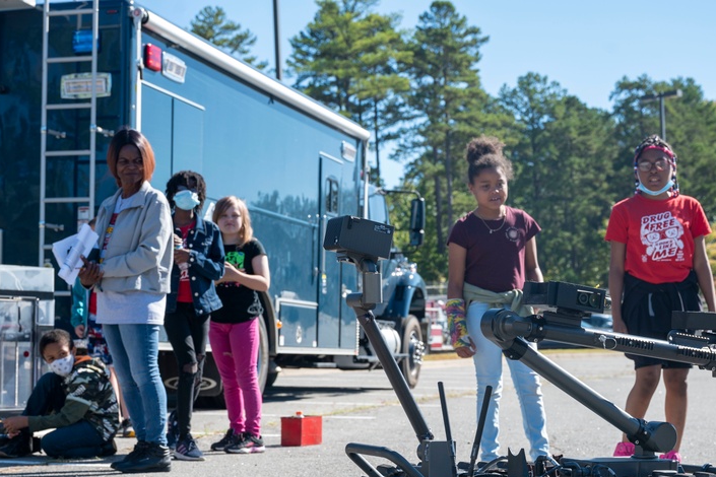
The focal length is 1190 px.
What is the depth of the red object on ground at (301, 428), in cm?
864.8
